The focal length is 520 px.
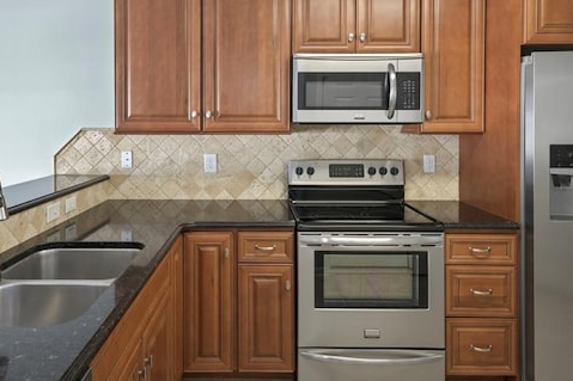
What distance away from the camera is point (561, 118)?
247cm

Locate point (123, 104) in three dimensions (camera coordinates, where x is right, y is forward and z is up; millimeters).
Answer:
(-909, 2826, 481)

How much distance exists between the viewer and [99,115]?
324cm

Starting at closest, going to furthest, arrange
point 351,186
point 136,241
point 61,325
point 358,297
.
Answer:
point 61,325
point 136,241
point 358,297
point 351,186

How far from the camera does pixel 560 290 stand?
8.33 feet

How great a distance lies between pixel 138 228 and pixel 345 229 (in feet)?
3.30

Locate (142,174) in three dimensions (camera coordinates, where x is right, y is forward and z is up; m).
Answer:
(-0.92, 3.28, 0.10)

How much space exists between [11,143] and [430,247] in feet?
8.60

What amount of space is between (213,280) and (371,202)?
1130 millimetres

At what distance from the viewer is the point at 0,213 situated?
1.49 metres

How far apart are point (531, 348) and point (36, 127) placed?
3082mm

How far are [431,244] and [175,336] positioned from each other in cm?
132

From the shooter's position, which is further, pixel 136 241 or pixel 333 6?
pixel 333 6

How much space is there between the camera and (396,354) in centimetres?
265

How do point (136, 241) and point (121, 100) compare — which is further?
point (121, 100)

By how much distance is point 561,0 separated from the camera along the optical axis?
2.55m

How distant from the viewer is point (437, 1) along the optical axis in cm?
287

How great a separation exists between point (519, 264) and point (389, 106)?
3.34 ft

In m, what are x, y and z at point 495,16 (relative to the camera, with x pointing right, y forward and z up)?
(1.10, 2.78, 0.92)

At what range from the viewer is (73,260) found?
2077mm

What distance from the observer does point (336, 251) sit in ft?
8.58

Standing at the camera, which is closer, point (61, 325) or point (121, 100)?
point (61, 325)

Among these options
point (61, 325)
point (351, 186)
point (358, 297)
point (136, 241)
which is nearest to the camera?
point (61, 325)
